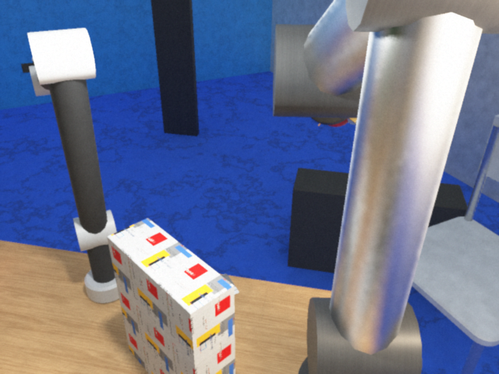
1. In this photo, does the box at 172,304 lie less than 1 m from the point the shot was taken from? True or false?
true
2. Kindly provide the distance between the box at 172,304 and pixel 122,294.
0.15 m
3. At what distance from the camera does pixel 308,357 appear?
0.58 m
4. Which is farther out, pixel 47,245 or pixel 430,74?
pixel 47,245
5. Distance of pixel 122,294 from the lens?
0.60 m
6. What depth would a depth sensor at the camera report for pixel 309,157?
2.96 m
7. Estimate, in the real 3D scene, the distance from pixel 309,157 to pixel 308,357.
2.44 m
